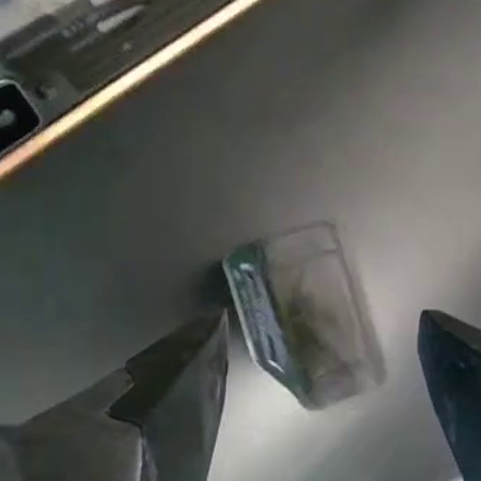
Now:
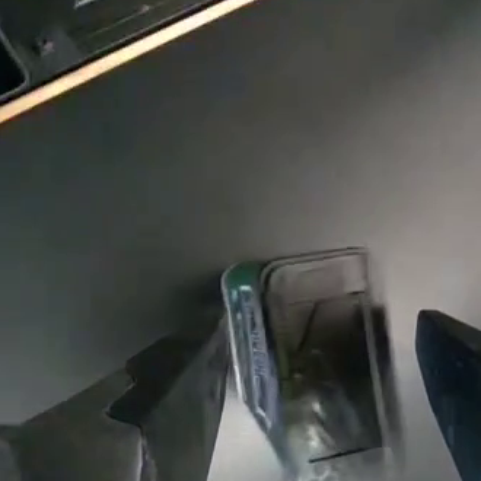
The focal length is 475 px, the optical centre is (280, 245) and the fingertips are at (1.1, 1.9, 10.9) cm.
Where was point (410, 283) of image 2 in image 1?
[376, 244]
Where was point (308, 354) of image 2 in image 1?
[302, 305]
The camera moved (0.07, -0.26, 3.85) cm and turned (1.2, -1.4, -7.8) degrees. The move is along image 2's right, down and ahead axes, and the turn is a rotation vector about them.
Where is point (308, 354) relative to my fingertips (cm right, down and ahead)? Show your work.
In image 1: (302, 305)
Lens distortion: small
With the camera's turn undone = (302, 305) rotated by (-1.2, 1.4, 7.8) degrees = (305, 318)
Parallax in y = 318 − 354 = -36 px
Pixels from centre = 318 − 245 = 73 px
Depth = (focal length × move down − pixels from centre × move ahead) ÷ parallax = (475 × (-0.26) − 73 × 3.85) ÷ (-36) = (-123.5 − 281.05) ÷ (-36) = -404.55 ÷ (-36) = 11.2 cm
Right of the camera = (x − centre x) × depth ÷ focal length = (308 − 280) × 11.2 ÷ 475 = 0.7 cm
Down from the camera = (y − centre y) × depth ÷ focal length = (354 − 245) × 11.2 ÷ 475 = 2.6 cm
From the fingertips = (right, down, depth) − fingertips = (0.7, 2.6, 11.2) − (1.1, 1.9, 10.9) = (-0.4, 0.7, 0.3) cm
Would the fingertips close on that exact spot? yes
